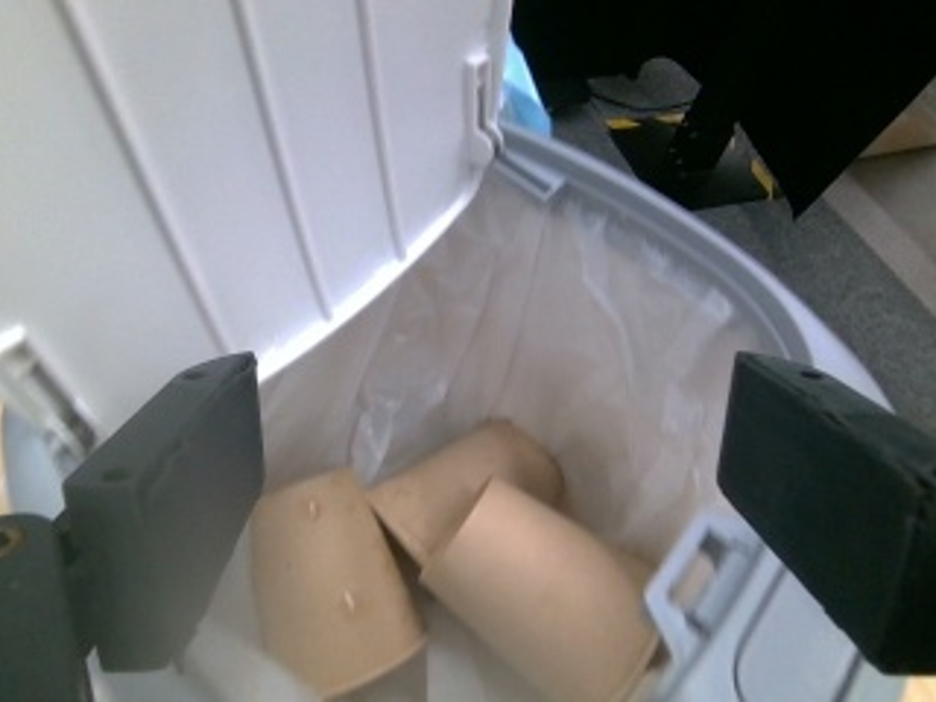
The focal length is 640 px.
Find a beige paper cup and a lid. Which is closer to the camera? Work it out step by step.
Beige paper cup: at (337, 615), depth: about 25.1 cm
Lid: at (136, 182), depth: about 12.8 cm
Depths: 12.8 < 25.1
Closer: lid
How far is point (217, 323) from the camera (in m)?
0.16
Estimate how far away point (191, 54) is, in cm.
12.6
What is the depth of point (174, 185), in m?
0.14
